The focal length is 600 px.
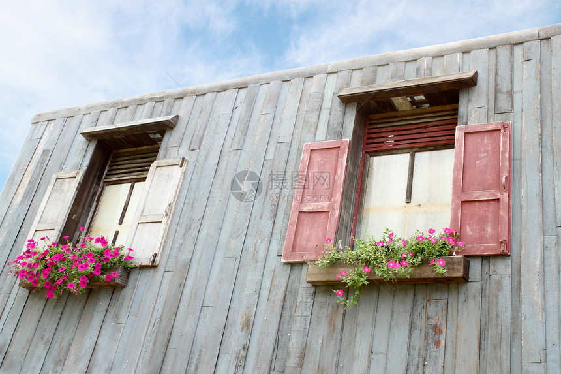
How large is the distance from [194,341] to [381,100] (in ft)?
8.16

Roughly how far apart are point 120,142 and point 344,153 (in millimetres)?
2681

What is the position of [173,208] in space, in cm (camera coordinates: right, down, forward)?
(-97, 19, 536)

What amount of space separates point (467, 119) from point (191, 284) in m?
2.53

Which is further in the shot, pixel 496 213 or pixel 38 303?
pixel 38 303

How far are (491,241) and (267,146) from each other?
7.21ft

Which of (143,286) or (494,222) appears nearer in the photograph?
(494,222)

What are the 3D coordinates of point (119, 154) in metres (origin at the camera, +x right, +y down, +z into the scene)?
(-1.74, -0.35, 6.45)

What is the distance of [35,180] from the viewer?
636cm

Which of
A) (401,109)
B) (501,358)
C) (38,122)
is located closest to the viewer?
(501,358)

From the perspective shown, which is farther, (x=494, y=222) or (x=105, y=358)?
(x=105, y=358)

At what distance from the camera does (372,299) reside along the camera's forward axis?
13.5 ft

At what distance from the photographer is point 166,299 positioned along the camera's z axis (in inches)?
190

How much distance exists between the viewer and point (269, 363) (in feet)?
13.6

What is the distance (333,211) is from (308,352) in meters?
1.09

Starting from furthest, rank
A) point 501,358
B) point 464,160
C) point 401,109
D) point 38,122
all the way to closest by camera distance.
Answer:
point 38,122
point 401,109
point 464,160
point 501,358

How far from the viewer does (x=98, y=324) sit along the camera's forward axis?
4.95m

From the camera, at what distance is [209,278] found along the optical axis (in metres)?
4.79

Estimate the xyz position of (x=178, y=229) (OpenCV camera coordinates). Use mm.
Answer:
(-894, 371, 5211)

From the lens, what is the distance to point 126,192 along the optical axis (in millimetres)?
6070

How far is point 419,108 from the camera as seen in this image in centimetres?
507

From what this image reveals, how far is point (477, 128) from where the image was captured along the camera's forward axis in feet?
14.5

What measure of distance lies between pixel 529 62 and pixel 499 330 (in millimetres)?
2149
